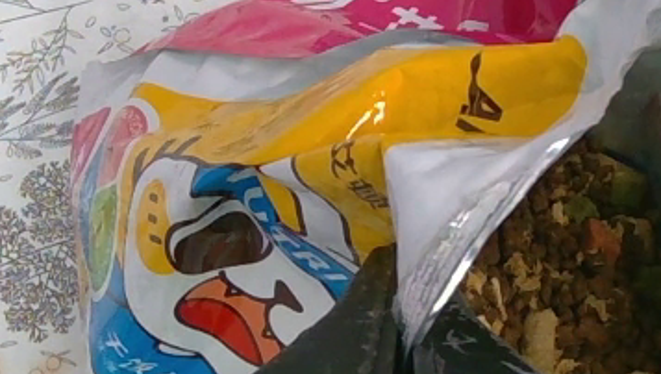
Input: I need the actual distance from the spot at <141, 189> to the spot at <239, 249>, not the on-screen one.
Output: About 2.6 cm apart.
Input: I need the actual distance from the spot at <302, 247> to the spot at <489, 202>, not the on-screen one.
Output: About 4.9 cm apart.
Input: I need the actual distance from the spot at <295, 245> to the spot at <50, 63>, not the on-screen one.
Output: About 31.0 cm apart.
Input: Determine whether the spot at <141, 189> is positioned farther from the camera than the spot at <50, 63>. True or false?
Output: false
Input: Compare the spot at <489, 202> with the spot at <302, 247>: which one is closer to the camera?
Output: Should be the spot at <489, 202>.
